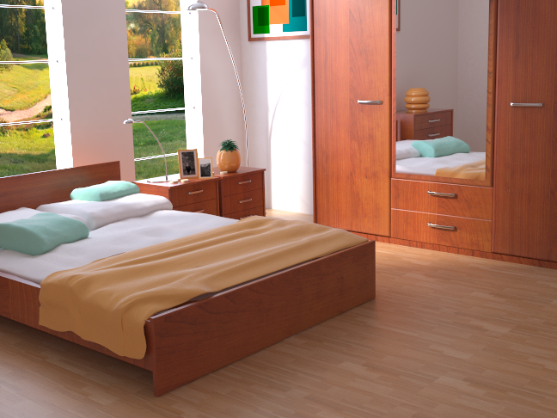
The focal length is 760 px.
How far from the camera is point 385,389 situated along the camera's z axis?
2.77 meters

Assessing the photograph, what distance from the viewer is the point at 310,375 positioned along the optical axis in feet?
9.54

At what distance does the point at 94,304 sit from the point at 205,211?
6.97ft

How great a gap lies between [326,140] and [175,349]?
261cm

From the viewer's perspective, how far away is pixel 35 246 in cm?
356

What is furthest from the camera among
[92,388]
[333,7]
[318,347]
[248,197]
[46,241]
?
[248,197]

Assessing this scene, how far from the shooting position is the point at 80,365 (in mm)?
3058

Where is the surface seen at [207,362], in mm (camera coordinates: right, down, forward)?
(-272, 587, 2925)

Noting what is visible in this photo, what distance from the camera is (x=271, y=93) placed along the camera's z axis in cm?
595

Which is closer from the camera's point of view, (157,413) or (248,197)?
(157,413)

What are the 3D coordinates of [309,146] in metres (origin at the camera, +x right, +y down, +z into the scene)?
(0.23, -0.47, 5.80)

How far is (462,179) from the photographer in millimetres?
4513

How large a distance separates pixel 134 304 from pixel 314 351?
79cm

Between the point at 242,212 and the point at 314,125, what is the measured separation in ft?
2.53

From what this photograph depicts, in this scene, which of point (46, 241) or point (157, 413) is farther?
point (46, 241)

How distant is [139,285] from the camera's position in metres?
3.00

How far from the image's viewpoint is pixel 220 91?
5951 millimetres

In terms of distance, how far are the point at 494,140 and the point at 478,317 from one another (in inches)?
50.0

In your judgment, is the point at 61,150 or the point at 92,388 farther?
the point at 61,150

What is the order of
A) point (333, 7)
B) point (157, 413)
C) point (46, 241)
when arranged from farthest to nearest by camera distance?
point (333, 7) > point (46, 241) > point (157, 413)

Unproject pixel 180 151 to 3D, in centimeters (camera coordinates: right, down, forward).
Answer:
(-64, -38, 500)

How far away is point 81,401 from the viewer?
273cm

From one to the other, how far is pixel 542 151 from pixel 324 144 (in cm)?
148
